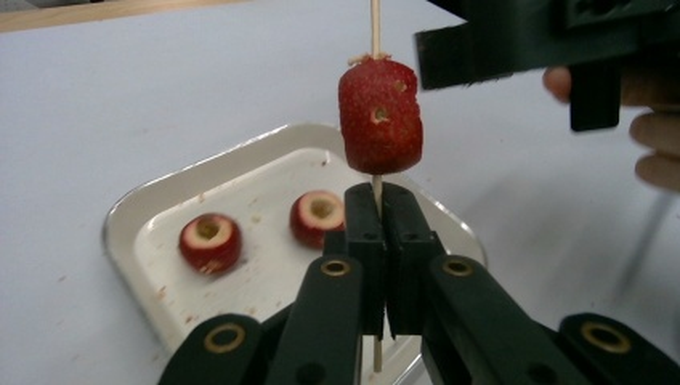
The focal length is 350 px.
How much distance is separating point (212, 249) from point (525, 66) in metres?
0.139

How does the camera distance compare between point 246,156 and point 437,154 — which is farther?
point 437,154

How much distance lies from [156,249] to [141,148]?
83 mm

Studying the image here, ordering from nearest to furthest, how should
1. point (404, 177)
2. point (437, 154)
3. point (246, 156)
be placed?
point (246, 156) < point (404, 177) < point (437, 154)

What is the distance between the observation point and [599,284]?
0.660ft

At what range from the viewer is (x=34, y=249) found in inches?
6.59

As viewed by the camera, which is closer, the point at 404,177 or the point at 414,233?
the point at 414,233

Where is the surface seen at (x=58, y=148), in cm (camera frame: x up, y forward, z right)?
(2.7, 21.2, -17.3)

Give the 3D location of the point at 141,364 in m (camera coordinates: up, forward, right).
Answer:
(-0.070, 0.141, -0.081)

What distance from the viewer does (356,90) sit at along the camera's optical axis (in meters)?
0.080

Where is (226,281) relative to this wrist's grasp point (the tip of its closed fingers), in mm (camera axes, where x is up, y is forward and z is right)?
(-35, 54, -64)

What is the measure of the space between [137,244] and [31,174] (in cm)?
8.6

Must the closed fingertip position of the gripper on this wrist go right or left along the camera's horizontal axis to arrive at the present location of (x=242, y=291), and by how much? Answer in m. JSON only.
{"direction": "left", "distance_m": 0.056}

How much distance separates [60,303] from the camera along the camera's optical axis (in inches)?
5.98

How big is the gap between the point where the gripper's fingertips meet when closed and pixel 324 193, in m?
0.077

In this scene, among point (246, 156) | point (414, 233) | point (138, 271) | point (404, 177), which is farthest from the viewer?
point (404, 177)

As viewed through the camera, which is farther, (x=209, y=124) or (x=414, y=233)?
(x=209, y=124)

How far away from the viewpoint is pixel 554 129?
1.020ft

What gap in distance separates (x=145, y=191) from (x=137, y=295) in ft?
0.195

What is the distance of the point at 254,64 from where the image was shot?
1.017 ft

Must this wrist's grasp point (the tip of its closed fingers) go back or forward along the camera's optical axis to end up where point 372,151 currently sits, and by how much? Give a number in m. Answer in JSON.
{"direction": "back", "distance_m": 0.032}

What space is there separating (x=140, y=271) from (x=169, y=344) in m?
0.045

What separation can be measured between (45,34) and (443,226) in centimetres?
35.9

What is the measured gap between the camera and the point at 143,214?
0.180 m

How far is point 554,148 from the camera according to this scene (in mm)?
290

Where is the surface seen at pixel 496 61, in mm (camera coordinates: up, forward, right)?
(34, 90, 41)

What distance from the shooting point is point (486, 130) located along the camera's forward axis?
294 mm
